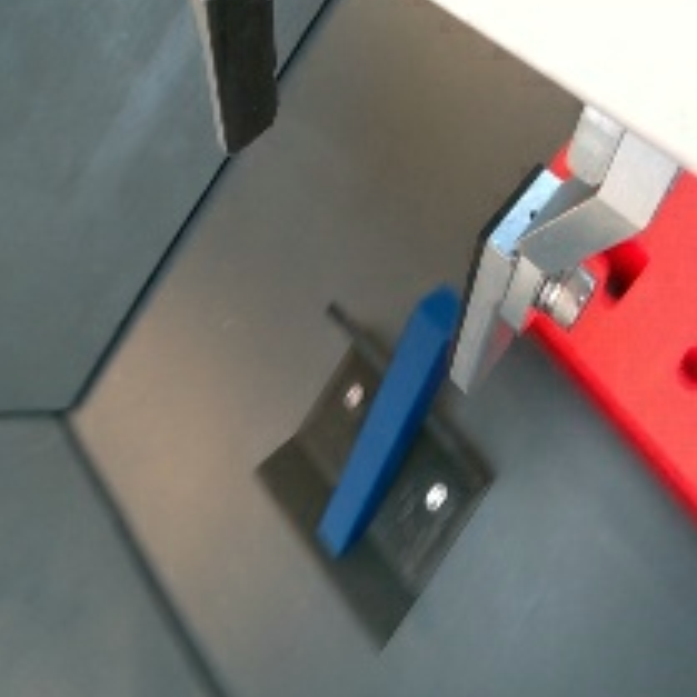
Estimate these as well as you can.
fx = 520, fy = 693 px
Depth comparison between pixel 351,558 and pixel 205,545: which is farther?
pixel 205,545
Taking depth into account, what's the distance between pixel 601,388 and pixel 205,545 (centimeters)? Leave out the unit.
29
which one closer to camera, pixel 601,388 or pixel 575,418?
pixel 601,388
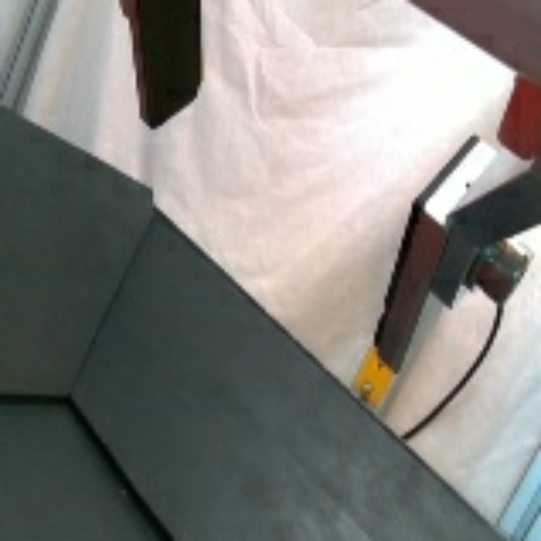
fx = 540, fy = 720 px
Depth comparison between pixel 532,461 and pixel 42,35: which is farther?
pixel 42,35
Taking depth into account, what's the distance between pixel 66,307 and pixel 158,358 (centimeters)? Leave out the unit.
10
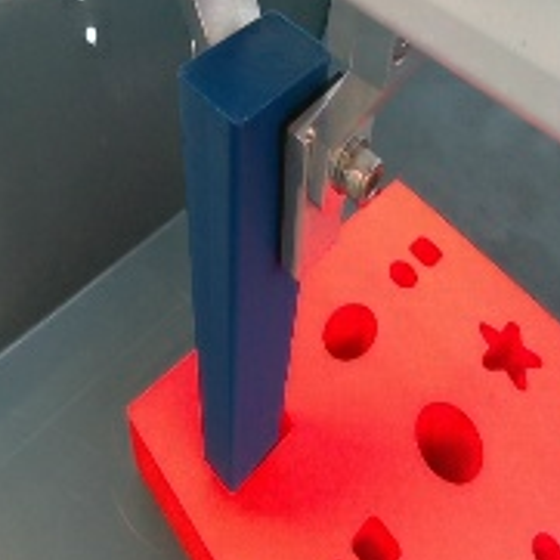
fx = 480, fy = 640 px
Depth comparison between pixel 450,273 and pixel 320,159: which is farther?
pixel 450,273
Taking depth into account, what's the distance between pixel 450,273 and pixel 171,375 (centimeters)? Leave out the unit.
18
